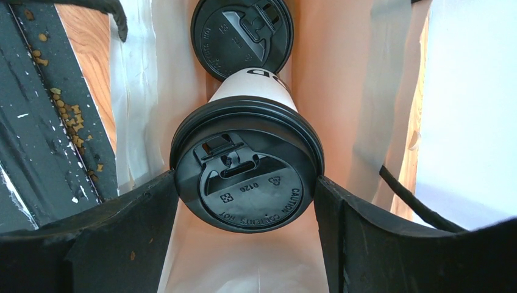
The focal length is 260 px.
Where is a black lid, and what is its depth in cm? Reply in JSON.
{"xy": [241, 28], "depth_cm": 21.4}
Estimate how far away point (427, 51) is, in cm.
62.9
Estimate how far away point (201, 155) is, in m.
0.13
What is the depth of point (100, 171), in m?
0.32
